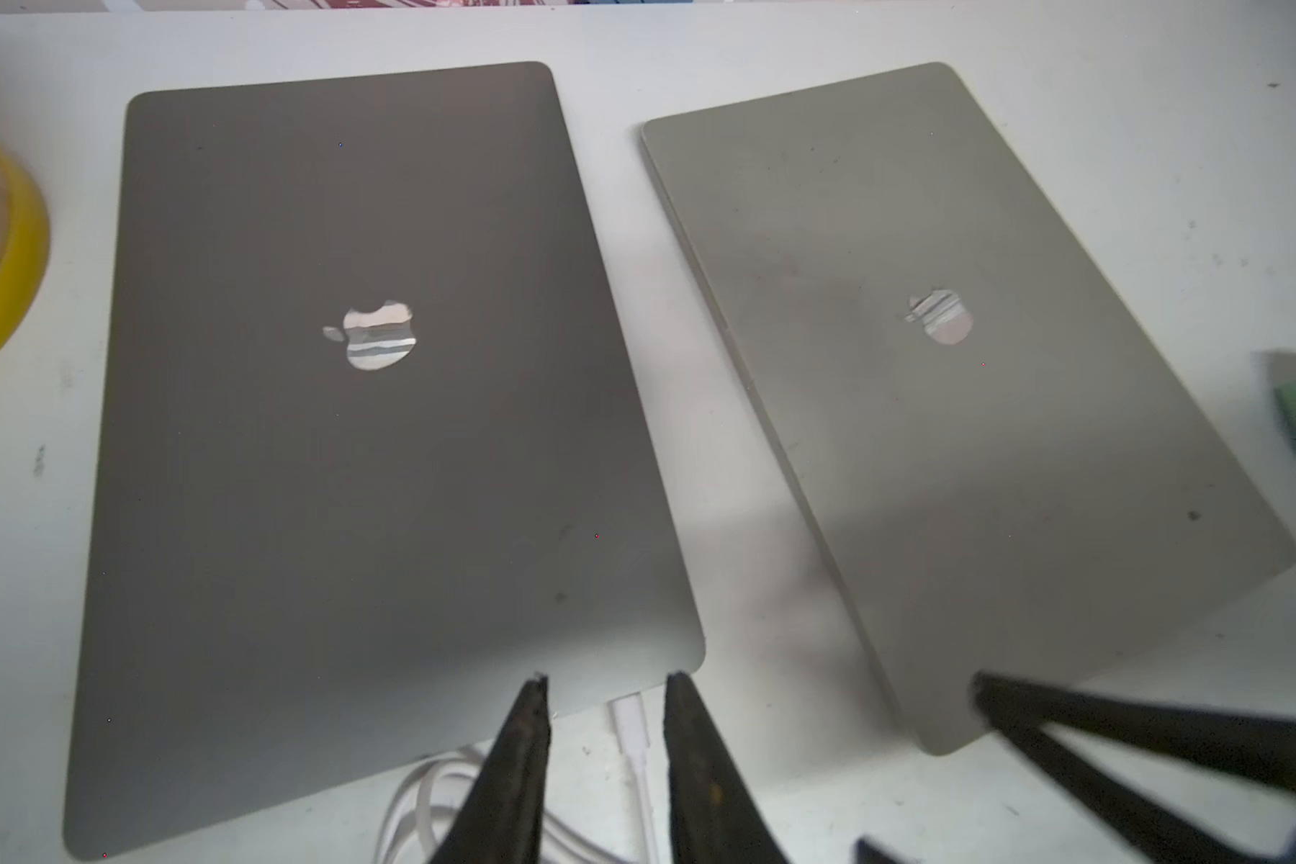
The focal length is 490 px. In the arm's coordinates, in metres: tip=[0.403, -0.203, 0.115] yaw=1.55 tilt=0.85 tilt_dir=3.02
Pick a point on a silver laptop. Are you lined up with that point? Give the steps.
Silver laptop: pixel (1039, 514)
Going straight down, the gripper lands at: (575, 665)
Error right in the picture ~ 0.200 m
Error up in the picture ~ 0.053 m
Picture right, in the arm's axes = (cos(yaw), sin(yaw)) = (cos(1.55), sin(1.55)) = (0.021, 1.000)
Picture up, in the arm's axes = (-sin(yaw), cos(yaw)) = (-1.000, 0.021)
Move = error right * picture right + error up * picture up = 0.200 * (0.021, 1.000) + 0.053 * (-1.000, 0.021) = (-0.049, 0.201) m
Goal = tip + move = (0.403, -0.203) + (-0.049, 0.201) = (0.354, -0.002) m
Length of the move = sqrt((-0.049)**2 + 0.201**2) = 0.207 m
Lined up (within 0.02 m)? 0.207 >= 0.02, so no
